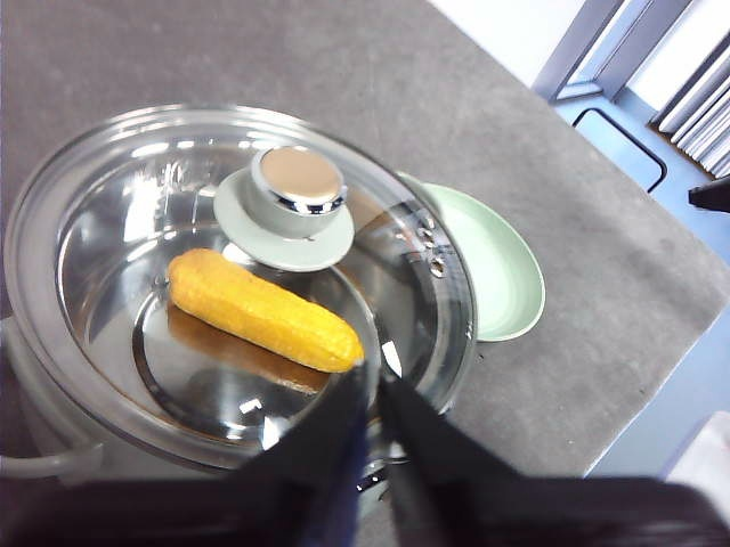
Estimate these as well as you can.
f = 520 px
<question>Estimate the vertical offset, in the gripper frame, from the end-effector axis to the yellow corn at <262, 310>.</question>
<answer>The up/down move of the end effector in its own frame that lines it up with the yellow corn at <262, 310> is 5.6 cm down.</answer>
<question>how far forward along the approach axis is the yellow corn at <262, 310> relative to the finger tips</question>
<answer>Depth-wise, along the approach, the yellow corn at <262, 310> lies in front of the fingers by 16.6 cm.</answer>
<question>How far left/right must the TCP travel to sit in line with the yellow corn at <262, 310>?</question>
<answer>The sideways correction needed to align the end effector with the yellow corn at <262, 310> is 6.6 cm left.</answer>
